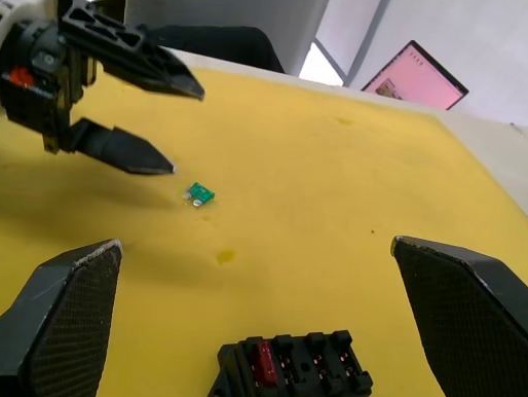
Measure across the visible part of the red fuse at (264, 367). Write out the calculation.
Real size ≈ 1.9 cm
Opposite edges: (260, 342), (267, 385)
Apparent size = sqrt((267 - 260)^2 + (385 - 342)^2) = 44 px
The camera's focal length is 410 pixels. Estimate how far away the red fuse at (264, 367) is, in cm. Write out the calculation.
Depth = focal length * real size / apparent size = 410 * 1.9 / 44 = 17.7 cm
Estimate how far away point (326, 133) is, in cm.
45.2
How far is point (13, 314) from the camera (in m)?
0.065
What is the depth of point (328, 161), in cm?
40.3
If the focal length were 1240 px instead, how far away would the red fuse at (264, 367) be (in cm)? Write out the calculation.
Depth = focal length * real size / apparent size = 1240 * 1.9 / 44 = 53.5 cm
